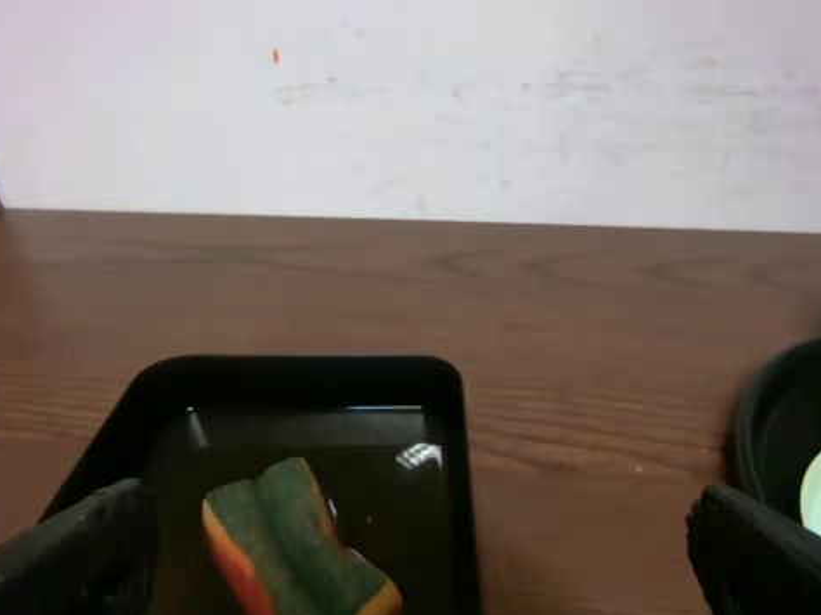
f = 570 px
**how much to move the arm left or right and up or down so it lines up with the sponge
[cm] Return JSON. Count right and up as positive.**
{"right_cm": -5.0, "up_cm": -12.5}

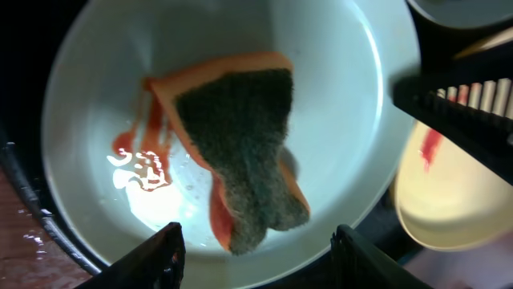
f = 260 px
**how much to move the arm left or right and up or down so it lines up with the plate at [346, 40]
[cm] Return JSON. Count right and up as positive.**
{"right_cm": 4.6, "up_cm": 6.1}

